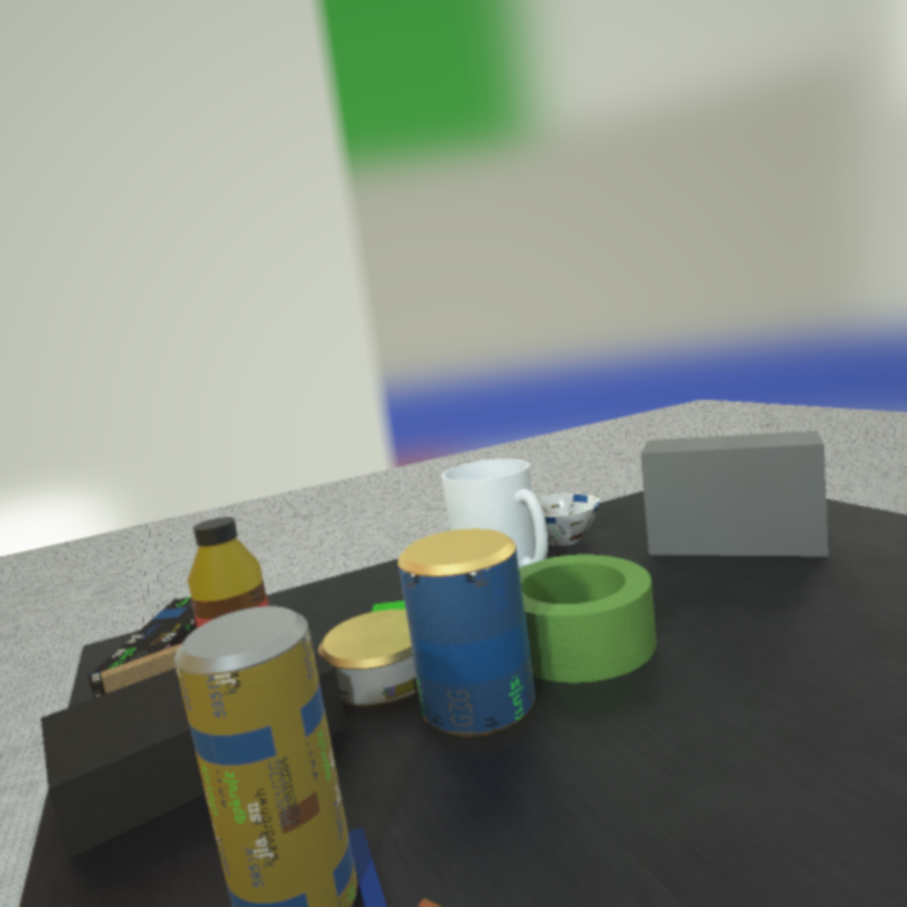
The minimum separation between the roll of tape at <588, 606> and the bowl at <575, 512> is 136 mm.
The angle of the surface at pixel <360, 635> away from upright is 90 deg.
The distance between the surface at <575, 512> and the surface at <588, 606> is 242 mm.
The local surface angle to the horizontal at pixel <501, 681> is 90 deg.
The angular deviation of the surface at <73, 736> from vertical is 90 deg.
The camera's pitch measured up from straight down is 79 deg.
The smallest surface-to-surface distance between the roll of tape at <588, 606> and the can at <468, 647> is 10 mm.
